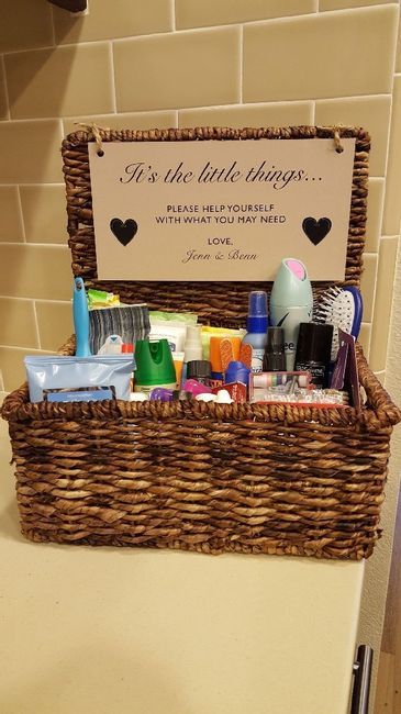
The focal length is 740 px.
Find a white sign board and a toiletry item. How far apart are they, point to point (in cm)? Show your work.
White sign board: pixel (220, 209), depth ≈ 76.2 cm
Toiletry item: pixel (291, 303), depth ≈ 72.2 cm
Difference in the image plane ≈ 12.1 cm
Depth difference = 76.2 − 72.2 = 4.0 cm
Total distance = √(difference in the image plane² + depth difference²) = √(12.1² + 4.0²) = 12.7 cm
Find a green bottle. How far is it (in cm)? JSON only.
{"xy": [154, 366], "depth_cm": 67.8}
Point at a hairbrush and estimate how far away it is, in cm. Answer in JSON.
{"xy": [341, 312], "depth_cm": 73.0}
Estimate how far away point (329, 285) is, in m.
0.77
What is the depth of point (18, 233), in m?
0.91
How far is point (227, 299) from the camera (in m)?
0.80
